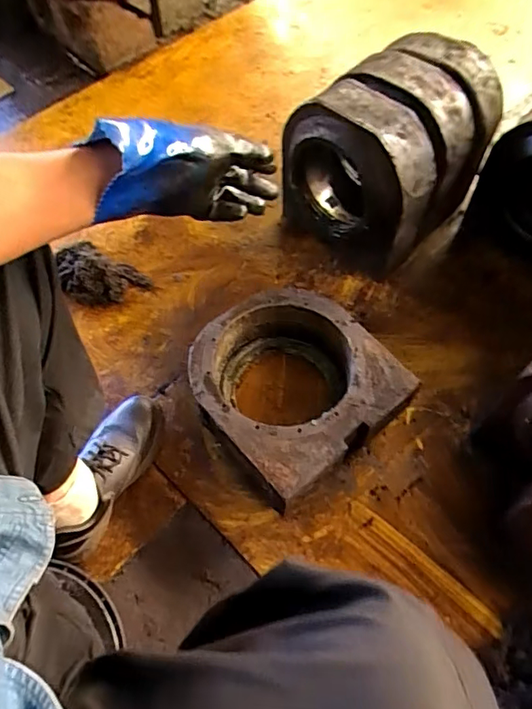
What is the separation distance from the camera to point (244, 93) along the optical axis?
1.29 metres

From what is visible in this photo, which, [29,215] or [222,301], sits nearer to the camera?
[29,215]

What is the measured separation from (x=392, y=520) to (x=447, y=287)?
53.2 centimetres

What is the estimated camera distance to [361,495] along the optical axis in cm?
79.4

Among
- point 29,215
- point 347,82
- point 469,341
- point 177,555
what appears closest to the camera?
point 29,215

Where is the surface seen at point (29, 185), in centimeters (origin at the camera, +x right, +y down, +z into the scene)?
(-20.7, -14.8, 43.1)

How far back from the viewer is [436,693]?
0.879 feet

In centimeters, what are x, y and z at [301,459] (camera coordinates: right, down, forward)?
(5.0, 15.0, 70.7)

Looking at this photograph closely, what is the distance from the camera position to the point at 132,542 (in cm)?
75.5

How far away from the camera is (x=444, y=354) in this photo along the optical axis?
93.3cm

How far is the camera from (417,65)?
2.908 ft

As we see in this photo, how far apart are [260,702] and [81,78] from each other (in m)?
1.49

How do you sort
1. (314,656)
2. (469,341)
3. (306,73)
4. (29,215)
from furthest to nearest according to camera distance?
1. (306,73)
2. (469,341)
3. (29,215)
4. (314,656)

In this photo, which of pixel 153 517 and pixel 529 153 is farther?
pixel 529 153

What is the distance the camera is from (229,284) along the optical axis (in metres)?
1.02

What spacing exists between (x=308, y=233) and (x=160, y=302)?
351mm

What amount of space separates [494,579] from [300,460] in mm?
347

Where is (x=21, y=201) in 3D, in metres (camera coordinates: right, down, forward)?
(-0.214, -0.134, 0.429)

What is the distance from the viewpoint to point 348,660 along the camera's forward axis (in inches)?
10.83

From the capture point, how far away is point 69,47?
134.5 centimetres

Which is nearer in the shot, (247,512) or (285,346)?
(247,512)

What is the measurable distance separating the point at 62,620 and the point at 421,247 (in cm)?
96.6

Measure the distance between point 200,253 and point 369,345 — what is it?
44.7 cm
